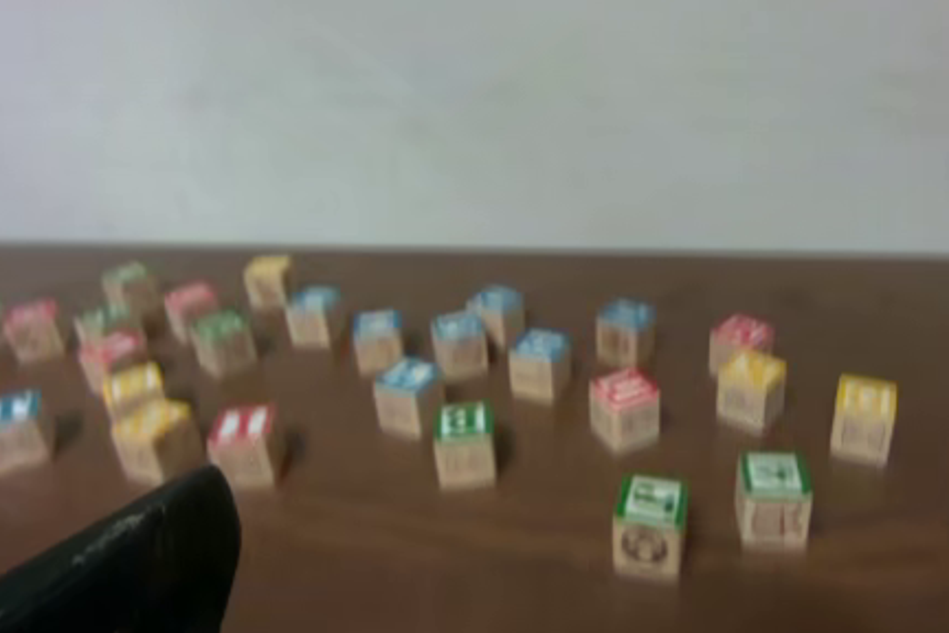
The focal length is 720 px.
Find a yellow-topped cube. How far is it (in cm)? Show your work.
Location: (866, 396)
Endpoints: (857, 459), (870, 379)
Apparent size = sqrt((870 - 857)**2 + (459 - 379)**2) = 81 px
Physical size ~ 4.4 cm
Depth = focal length * physical size / apparent size = 720 * 4.4 / 81 = 39.1 cm
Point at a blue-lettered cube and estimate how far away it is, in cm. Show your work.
Location: (12, 429)
Endpoints: (0, 397), (23, 468)
Apparent size = sqrt((23 - 0)**2 + (468 - 397)**2) = 75 px
Physical size ~ 4.4 cm
Depth = focal length * physical size / apparent size = 720 * 4.4 / 75 = 42.2 cm
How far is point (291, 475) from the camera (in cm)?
39.1
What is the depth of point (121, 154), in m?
0.667
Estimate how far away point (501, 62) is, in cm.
58.9
